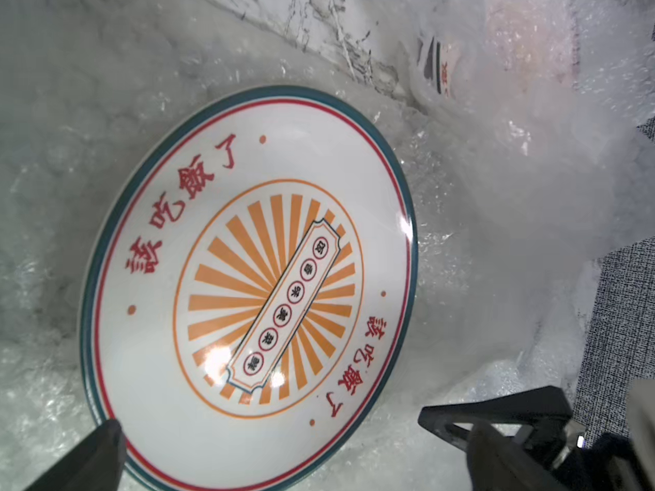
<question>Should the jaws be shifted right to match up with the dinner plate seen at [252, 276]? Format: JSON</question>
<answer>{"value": false}</answer>
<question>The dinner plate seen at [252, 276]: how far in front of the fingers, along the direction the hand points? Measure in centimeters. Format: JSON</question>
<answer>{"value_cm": 7.3}</answer>
